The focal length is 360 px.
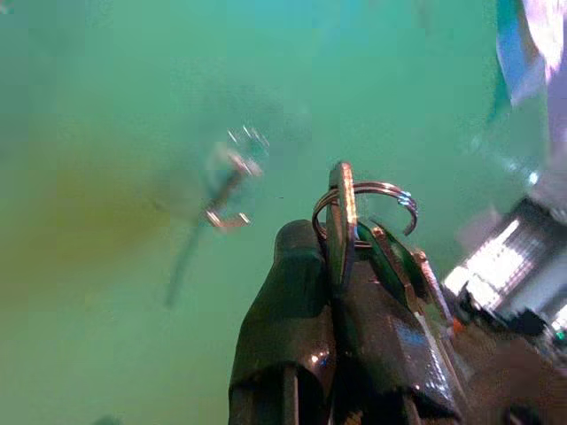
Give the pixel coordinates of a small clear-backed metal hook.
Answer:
[226,190]

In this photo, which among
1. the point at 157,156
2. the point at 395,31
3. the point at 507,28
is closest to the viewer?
the point at 157,156

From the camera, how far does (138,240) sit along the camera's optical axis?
0.425 ft

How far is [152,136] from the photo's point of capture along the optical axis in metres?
0.110

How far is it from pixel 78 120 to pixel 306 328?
0.080 metres

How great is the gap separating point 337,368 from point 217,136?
0.286ft

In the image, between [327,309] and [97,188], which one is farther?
[97,188]

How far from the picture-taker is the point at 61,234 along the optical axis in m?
0.110

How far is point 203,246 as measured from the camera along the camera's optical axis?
5.86 inches

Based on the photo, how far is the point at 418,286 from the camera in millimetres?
70

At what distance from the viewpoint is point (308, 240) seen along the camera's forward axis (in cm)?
8.6

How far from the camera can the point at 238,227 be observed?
0.154 meters

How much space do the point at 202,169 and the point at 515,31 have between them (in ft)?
0.604

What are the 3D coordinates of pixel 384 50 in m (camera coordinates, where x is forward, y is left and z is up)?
(0.144, -0.039, 0.065)

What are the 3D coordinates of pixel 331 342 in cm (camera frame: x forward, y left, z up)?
(6.3, -0.8, -2.3)

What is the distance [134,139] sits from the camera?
0.106 metres

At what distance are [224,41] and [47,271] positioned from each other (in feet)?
0.297

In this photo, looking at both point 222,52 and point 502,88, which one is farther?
point 502,88
